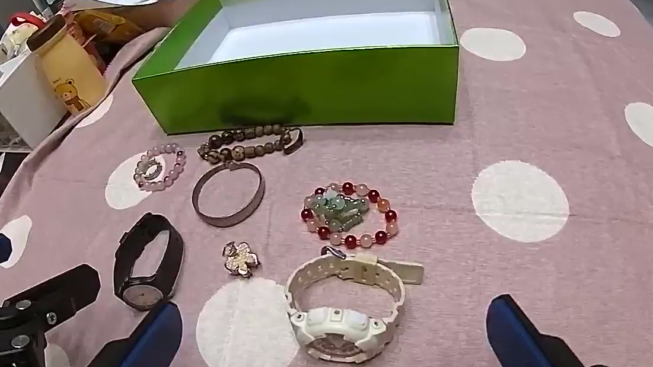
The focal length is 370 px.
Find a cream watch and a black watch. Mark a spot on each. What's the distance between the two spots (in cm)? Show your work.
Cream watch: pixel (333, 334), depth ≈ 16.6 cm
Black watch: pixel (141, 293), depth ≈ 21.6 cm
Difference across the image ≈ 13.0 cm
Depth difference = 21.6 − 16.6 = 5.0 cm
Total distance = √(difference across the image² + depth difference²) = √(13.0² + 5.0²) = 13.9 cm
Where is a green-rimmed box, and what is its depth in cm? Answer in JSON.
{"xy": [339, 61], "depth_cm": 24.9}
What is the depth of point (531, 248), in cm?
21.1
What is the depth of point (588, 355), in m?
0.162
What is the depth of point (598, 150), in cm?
24.4
